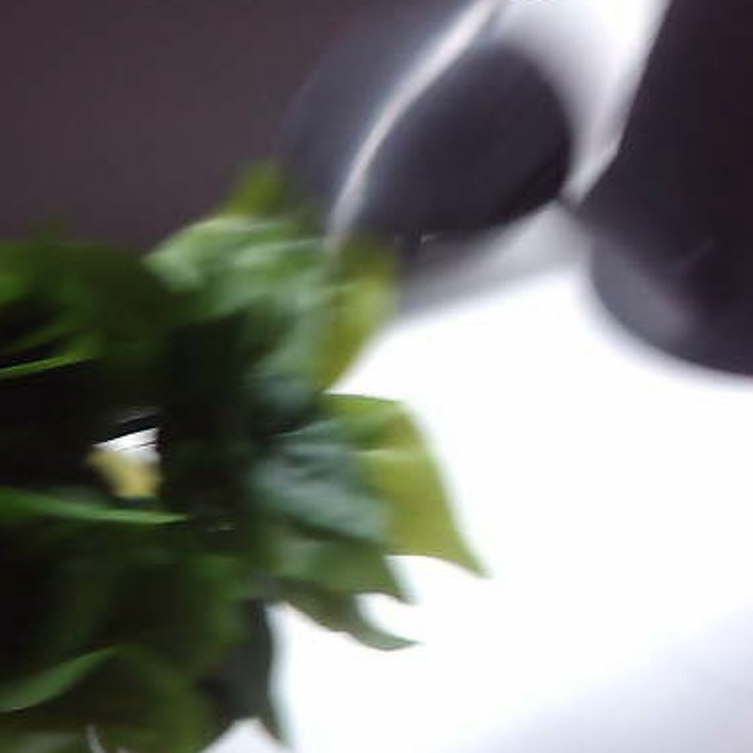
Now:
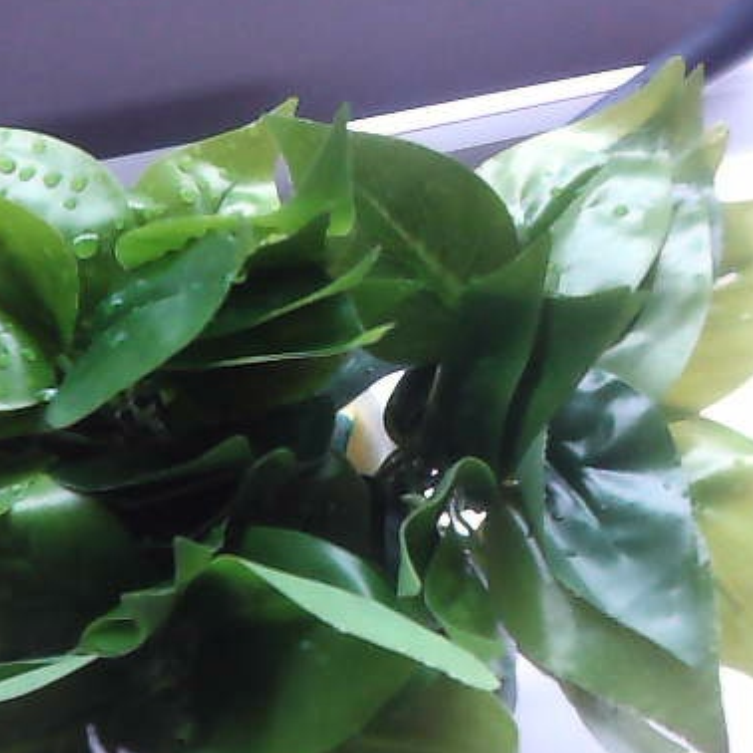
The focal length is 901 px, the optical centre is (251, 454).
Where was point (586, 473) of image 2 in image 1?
[279, 436]
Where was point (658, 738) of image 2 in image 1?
[360, 618]
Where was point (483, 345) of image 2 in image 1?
[192, 357]
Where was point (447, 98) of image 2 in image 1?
hidden
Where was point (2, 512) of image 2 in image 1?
out of view
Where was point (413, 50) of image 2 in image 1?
hidden
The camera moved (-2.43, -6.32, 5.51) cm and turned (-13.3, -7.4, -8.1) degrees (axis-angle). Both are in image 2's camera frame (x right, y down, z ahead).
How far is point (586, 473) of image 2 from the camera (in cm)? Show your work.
In image 1: (279, 436)
Lens distortion: small
Without the rotation = (279, 436) rotated by (13.3, 7.4, 8.1) degrees = (417, 234)
Shift in y = 234 − 473 = -239 px
Pixels from centre = 234 − 454 = -220 px
Depth = (focal length × move down − pixels from centre × move ahead) ÷ shift = (901 × (-6.32) − (-220) × 5.51) ÷ (-239) = (-5694.32 − (-1212.2)) ÷ (-239) = -4482.12 ÷ (-239) = 18.8 cm
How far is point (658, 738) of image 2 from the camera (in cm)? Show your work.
In image 1: (360, 618)
Lens distortion: small
Without the rotation = (360, 618) rotated by (13.3, 7.4, 8.1) degrees = (468, 431)
Shift in y = 431 − 738 = -307 px
Pixels from centre = 431 − 454 = -23 px
Depth = (focal length × move down − pixels from centre × move ahead) ÷ shift = (901 × (-6.32) − (-23) × 5.51) ÷ (-307) = (-5694.32 − (-126.73)) ÷ (-307) = -5567.59 ÷ (-307) = 18.1 cm
